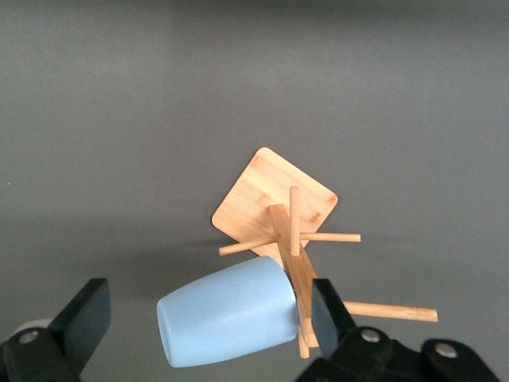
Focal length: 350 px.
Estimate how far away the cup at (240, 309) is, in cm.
28.8
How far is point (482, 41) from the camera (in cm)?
55.8
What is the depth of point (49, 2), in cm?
56.4
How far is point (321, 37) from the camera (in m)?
0.563
